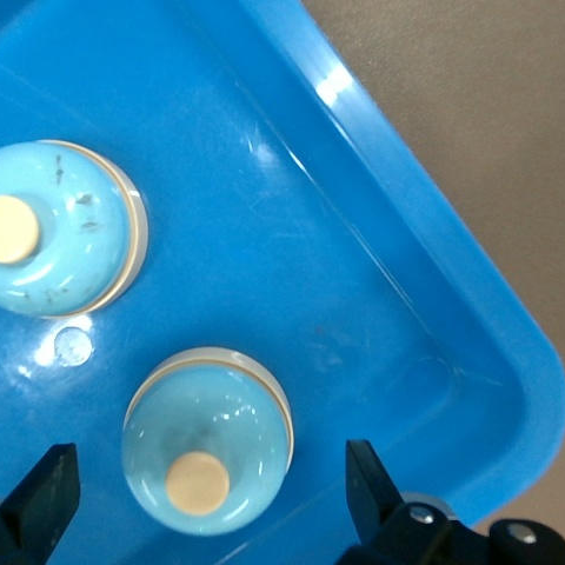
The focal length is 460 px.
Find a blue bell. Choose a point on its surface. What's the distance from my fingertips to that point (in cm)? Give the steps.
Where the fingertips would meet: at (211, 450), depth ≈ 16.4 cm
Blue bell: at (205, 443), depth ≈ 14.3 cm
Forward = object depth - fingertip depth = 14.3 - 16.4 = -2.1 cm
Right of the fingertips ≈ -0.1 cm
Down from the fingertips ≈ -1.0 cm
Straight-line distance = √(forward² + right² + down²) = √((-2.1)² + (-0.1)² + (-1.0)²) = 2.3 cm
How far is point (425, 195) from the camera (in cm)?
14.2
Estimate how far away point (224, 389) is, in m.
0.15
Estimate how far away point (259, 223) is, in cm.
17.4
